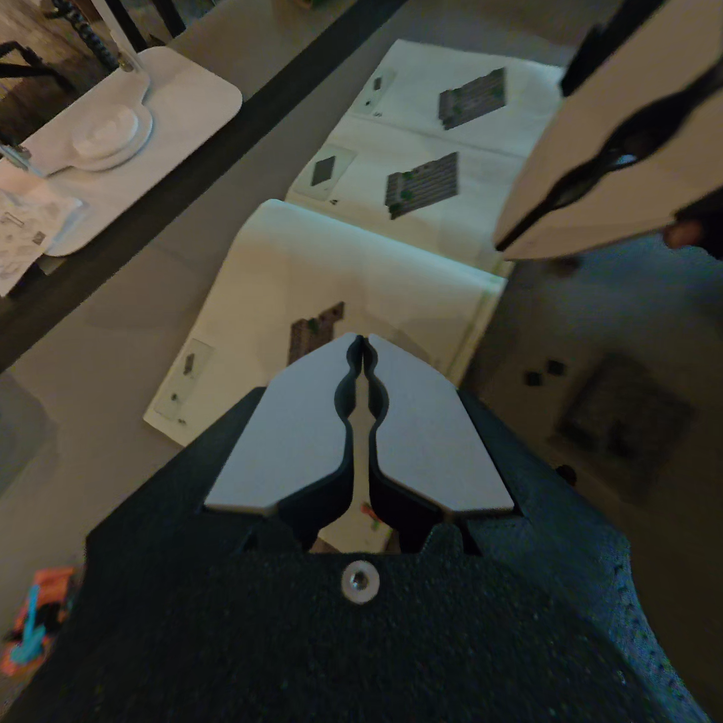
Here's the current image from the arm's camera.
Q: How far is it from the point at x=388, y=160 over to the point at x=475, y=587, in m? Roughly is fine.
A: 0.28 meters
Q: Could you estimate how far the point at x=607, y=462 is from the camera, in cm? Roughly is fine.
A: 17 centimeters
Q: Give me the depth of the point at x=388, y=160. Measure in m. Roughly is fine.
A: 0.25 meters
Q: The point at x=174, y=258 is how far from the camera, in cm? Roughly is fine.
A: 26 centimeters
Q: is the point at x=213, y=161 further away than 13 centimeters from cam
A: yes
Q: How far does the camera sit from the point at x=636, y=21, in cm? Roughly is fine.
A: 11 centimeters
